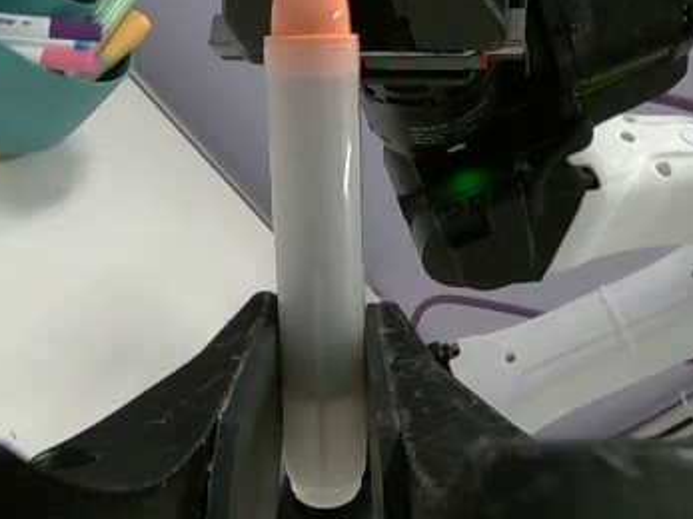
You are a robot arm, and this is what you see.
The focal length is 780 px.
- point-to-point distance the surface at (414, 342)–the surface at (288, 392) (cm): 2.6
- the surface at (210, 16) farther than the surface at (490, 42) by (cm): 57.3
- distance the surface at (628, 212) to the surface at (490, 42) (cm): 19.8
